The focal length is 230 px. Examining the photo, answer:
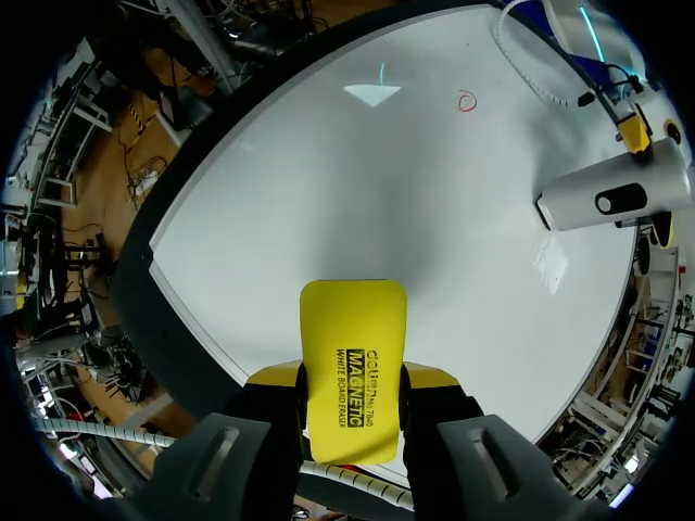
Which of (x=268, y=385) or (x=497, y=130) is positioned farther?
(x=497, y=130)

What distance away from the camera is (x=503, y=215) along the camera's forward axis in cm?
18.5

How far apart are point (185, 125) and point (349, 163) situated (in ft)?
3.09

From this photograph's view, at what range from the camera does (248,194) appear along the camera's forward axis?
188 mm

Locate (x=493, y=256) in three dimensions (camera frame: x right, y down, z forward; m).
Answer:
(0.131, -0.008, 0.185)

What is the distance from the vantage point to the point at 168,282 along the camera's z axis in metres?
0.19

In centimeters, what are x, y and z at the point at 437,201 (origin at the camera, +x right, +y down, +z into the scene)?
(7.3, -5.6, 18.6)

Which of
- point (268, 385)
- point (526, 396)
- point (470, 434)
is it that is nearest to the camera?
point (470, 434)

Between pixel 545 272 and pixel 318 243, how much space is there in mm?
239

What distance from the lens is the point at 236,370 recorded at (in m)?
0.19

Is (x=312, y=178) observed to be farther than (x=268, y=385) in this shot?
Yes

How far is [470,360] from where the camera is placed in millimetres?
185

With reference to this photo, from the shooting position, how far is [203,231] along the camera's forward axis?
0.19m

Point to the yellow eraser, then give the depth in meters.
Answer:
(352,347), 0.090 meters

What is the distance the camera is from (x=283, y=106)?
0.616 feet

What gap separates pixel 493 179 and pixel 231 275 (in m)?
0.27

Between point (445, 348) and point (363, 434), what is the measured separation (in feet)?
0.41

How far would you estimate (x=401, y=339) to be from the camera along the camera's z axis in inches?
3.62
